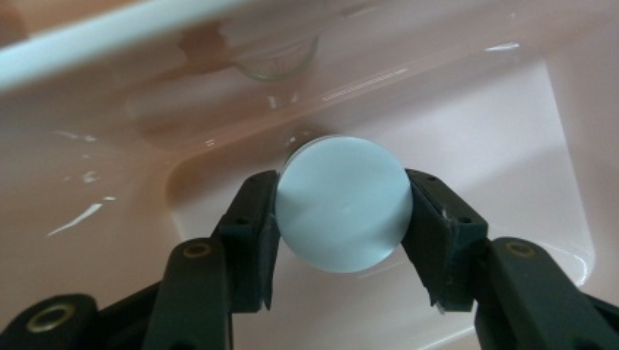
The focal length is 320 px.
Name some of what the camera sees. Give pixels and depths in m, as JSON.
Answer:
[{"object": "pale round disc", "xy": [343, 203], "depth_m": 0.090}]

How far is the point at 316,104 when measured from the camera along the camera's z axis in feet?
0.499

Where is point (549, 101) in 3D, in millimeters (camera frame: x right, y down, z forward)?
(124, -38, 163)

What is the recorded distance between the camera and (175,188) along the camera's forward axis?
151 mm

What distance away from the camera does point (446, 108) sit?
15.8cm

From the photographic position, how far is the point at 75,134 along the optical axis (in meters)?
0.144

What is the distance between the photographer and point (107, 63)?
0.462 ft

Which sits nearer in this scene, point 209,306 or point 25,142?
point 209,306

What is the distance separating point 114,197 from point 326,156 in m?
0.116

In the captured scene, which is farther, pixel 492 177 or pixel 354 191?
pixel 492 177

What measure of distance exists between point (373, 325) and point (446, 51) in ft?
0.480

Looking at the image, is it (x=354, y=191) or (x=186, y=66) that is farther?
(x=186, y=66)

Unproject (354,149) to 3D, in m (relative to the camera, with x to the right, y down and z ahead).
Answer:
(0.013, -0.007, 0.090)

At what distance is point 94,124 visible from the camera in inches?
5.66

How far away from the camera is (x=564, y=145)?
0.166 m

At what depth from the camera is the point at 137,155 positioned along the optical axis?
14.8cm

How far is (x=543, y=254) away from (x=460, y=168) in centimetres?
10.3

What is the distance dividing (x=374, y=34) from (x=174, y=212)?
12.7 cm
